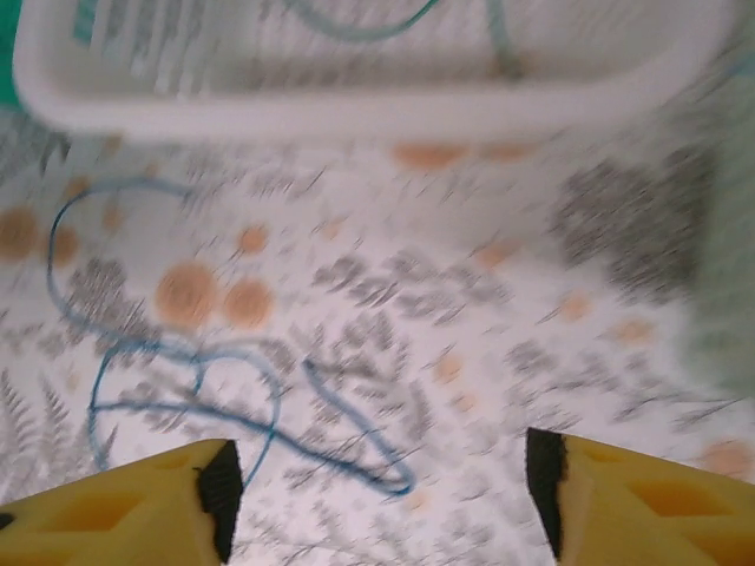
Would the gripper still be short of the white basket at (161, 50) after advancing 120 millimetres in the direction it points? Yes
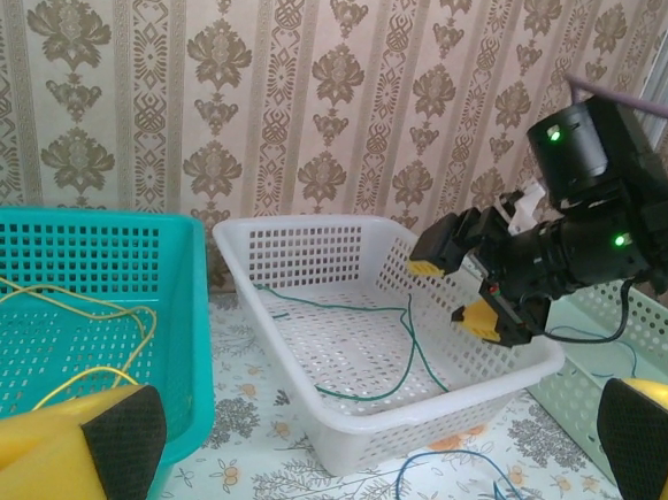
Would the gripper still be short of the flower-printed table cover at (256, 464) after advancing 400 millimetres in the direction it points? No
